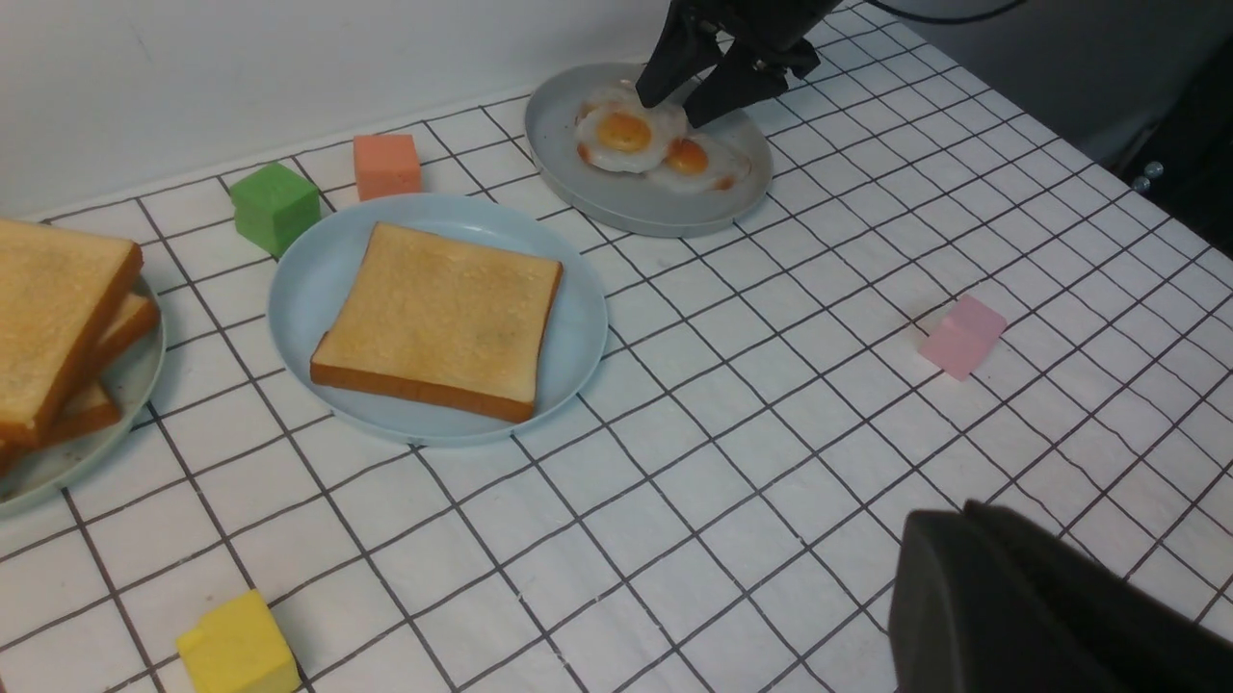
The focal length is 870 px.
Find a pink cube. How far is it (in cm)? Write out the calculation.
Pixel: (957, 347)
Edges: (941, 368), (986, 307)
Size in pixels = sqrt((986 - 941)^2 + (368 - 307)^2) = 76 px
Actual size ≈ 4.8 cm
Depth = focal length * actual size / size in pixels = 870 * 4.8 / 76 = 54.9 cm
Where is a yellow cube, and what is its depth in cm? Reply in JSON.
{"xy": [237, 657], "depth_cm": 34.2}
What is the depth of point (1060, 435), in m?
0.56
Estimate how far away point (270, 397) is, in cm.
46.0
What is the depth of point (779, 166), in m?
0.69
